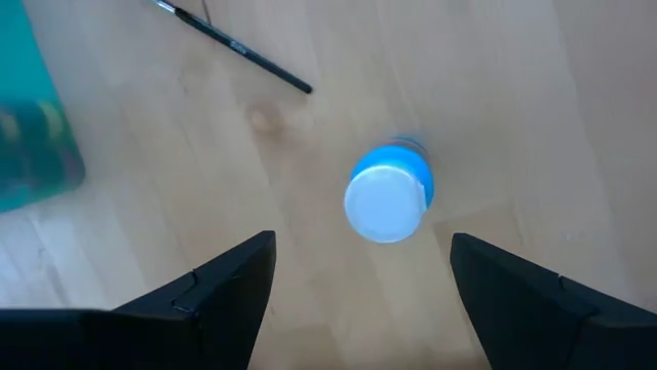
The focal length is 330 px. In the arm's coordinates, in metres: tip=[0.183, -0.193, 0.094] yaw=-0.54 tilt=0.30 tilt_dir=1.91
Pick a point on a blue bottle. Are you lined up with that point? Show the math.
Blue bottle: at (390, 193)
Going straight down, the gripper lands at: (365, 240)
Offset right in the image ~ 0.009 m
Offset up in the image ~ 0.017 m
Image right, in the arm's axes = (cos(yaw), sin(yaw)) = (cos(-0.54), sin(-0.54)) = (0.858, -0.514)
Image up, in the arm's axes = (-sin(yaw), cos(yaw)) = (0.514, 0.858)
Move = offset right * image right + offset up * image up = 0.009 * (0.858, -0.514) + 0.017 * (0.514, 0.858) = (0.016, 0.010) m
New position = tip + move = (0.183, -0.193) + (0.016, 0.010) = (0.199, -0.183) m
Distance to move = sqrt(0.016**2 + 0.010**2) = 0.019 m
Lined up (within 0.02 m)? 0.019 < 0.02, so yes
